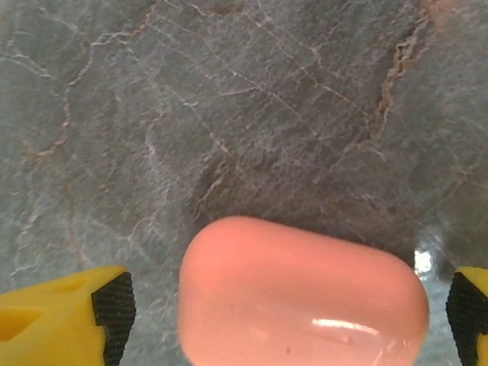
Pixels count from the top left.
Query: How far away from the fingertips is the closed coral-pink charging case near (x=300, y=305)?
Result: The gap is 1.2cm.
